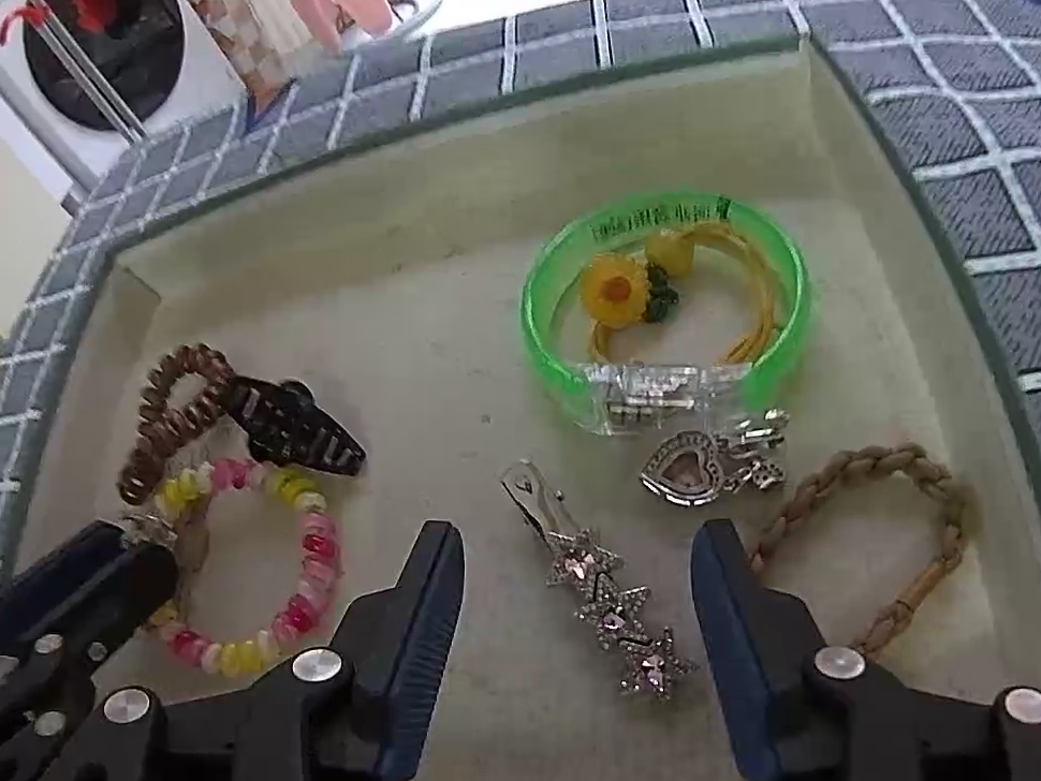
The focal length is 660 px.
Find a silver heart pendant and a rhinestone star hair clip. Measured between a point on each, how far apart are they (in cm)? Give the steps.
Silver heart pendant: pixel (689, 472), depth ≈ 14.6 cm
Rhinestone star hair clip: pixel (582, 563), depth ≈ 14.1 cm
Gap across the image ≈ 3.1 cm
Depth gap = 14.6 - 14.1 = 0.5 cm
Distance = √(gap across the image² + depth gap²) = √(3.1² + 0.5²) = 3.1 cm
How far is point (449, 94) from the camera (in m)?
0.271
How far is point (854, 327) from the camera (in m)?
0.161
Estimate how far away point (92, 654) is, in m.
0.117
